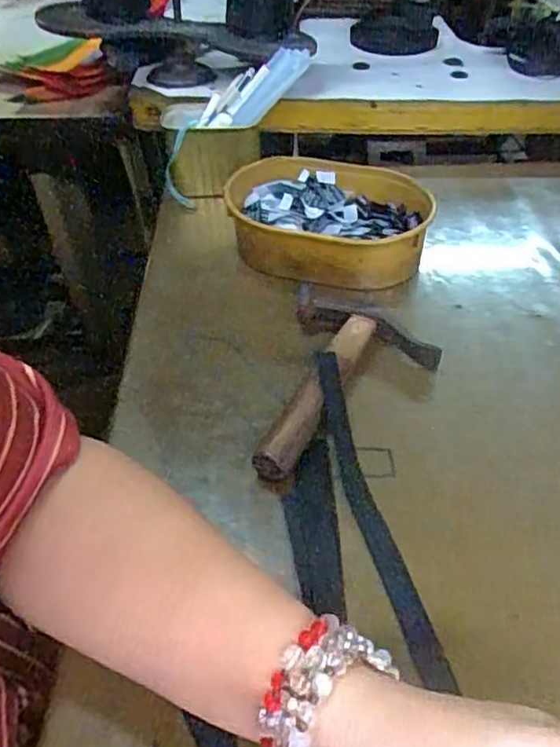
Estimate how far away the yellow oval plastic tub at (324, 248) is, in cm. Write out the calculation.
Endpoints: (224, 193), (431, 223)
Actual span ≈ 20.1 cm
Apparent span = √((431 − 224)² + (223 − 193)²) = 209 px
Focal length ≈ 620 px
Depth = focal length × actual span ÷ apparent span = 620 × 20.1 ÷ 209 = 59.6 cm
